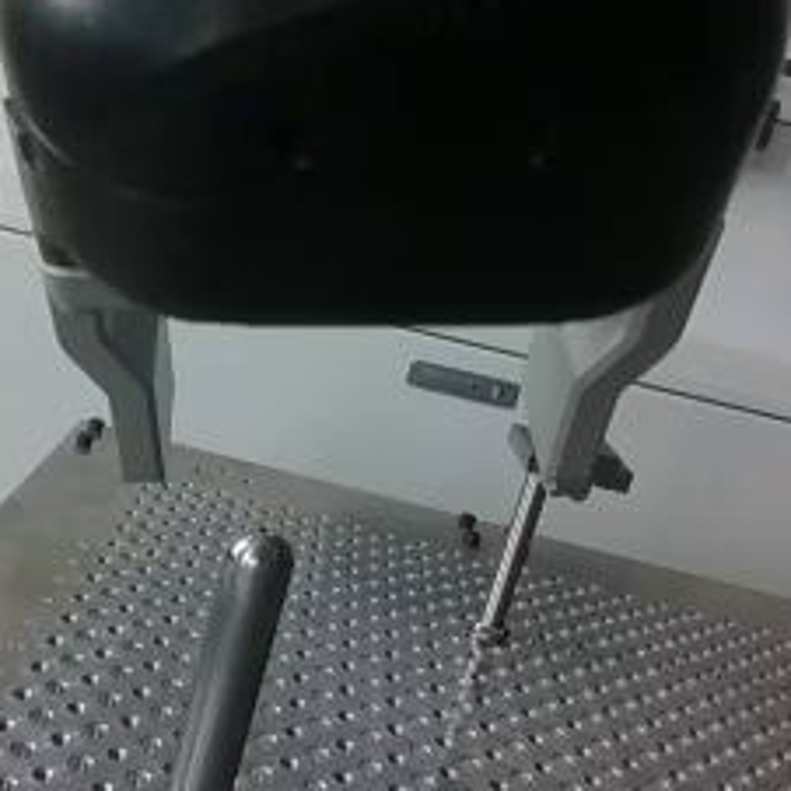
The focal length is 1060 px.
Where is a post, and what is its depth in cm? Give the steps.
Location: (239, 652)
Opposite edges: (201, 655), (265, 672)
Span in pixels = sqrt((265 - 201)**2 + (672 - 655)**2) = 66 px
True span ~ 1.1 cm
Depth = focal length * true span / span in pixels = 1060 * 1.1 / 66 = 17.7 cm
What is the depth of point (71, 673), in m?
0.407
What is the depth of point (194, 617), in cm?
47.3
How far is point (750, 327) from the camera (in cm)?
129.8
